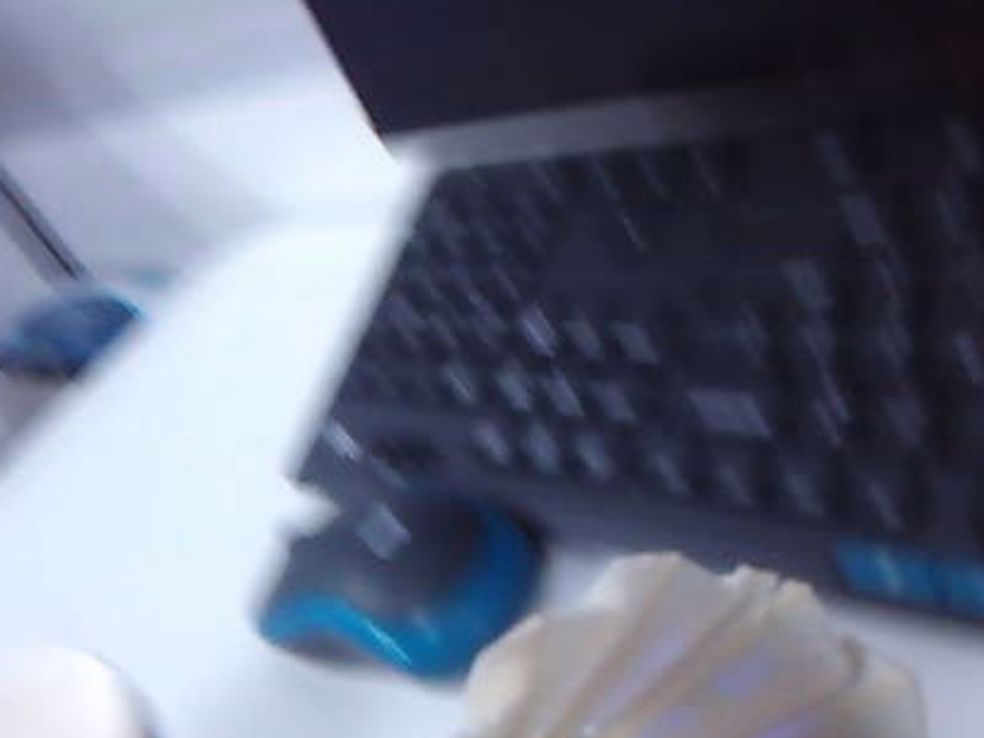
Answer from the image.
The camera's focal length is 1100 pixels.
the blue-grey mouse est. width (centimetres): 4.8
